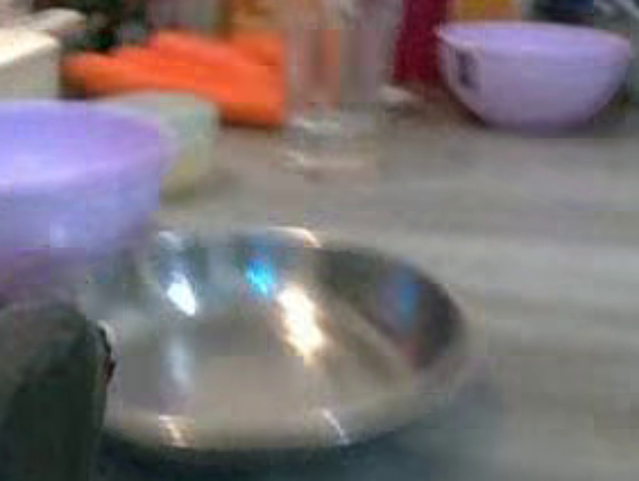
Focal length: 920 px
From the camera, the point at (567, 368) is more distant than the point at (80, 427) by 23.6 centimetres.
The distance between the lens and the point at (91, 425) is 9.5 centimetres.
From the viewpoint of this photo, the point at (413, 187) is 53.7 centimetres away.
Judging by eye, the point at (250, 98) is 64.8 centimetres from the camera.
From the viewpoint of this photo, the point at (157, 341) is 33.0 centimetres away.
Looking through the camera, the point at (73, 284) is about 33.0 centimetres away.
Going straight from the point at (413, 187) to the point at (91, 425) covers 45.1 centimetres.
